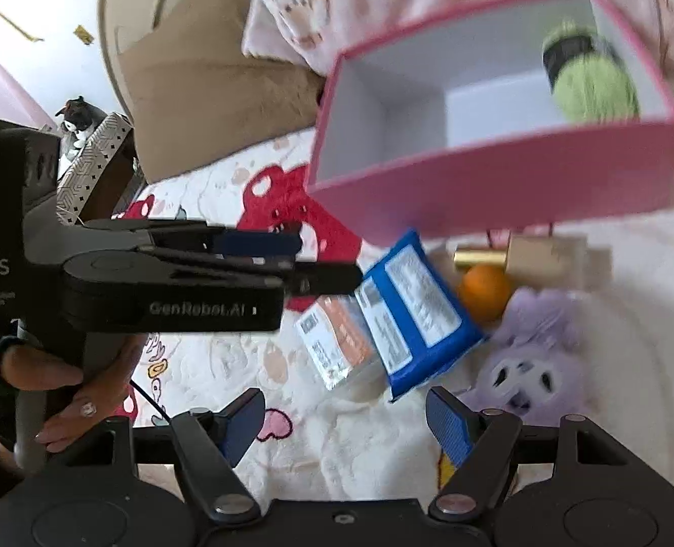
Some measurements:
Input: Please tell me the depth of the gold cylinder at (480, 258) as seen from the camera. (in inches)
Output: 11.2 in.
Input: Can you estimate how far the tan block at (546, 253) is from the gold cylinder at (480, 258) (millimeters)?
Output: 55 mm.
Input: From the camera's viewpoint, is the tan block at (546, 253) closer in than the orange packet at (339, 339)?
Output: Yes.
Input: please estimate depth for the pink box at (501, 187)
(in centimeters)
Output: 25.0 cm.
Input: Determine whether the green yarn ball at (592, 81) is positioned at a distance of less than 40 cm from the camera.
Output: Yes.
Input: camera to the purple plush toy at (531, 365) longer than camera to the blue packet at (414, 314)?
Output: No.
